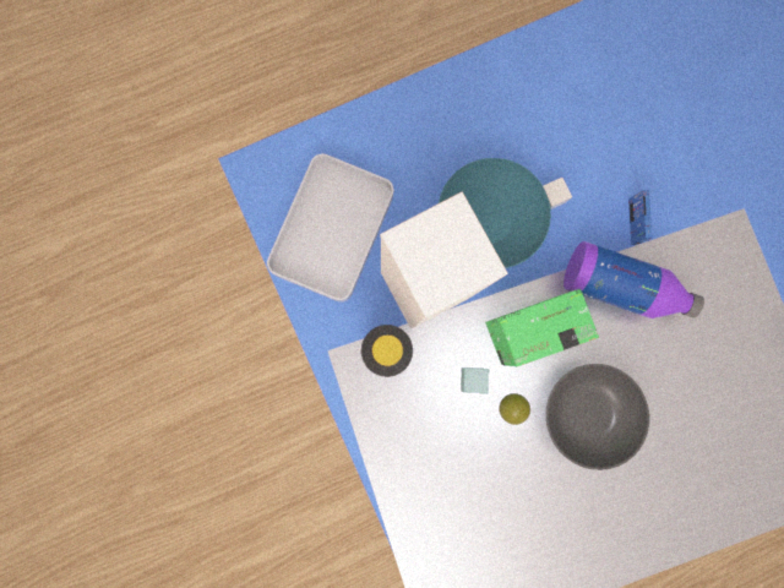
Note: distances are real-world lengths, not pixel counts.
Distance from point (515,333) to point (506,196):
203 mm
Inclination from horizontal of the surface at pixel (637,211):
90°
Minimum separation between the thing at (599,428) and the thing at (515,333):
30 mm
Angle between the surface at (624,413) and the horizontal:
37°
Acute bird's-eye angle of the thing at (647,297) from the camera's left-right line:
19°
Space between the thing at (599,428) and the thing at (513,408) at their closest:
18 mm
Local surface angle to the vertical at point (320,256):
90°
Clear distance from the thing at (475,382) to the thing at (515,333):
20 mm
